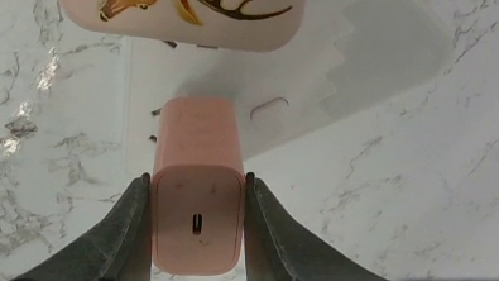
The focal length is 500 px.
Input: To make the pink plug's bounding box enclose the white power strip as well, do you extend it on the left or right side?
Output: Right
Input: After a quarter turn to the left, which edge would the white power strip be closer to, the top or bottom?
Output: Top
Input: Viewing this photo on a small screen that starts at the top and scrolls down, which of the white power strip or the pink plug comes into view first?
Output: The white power strip
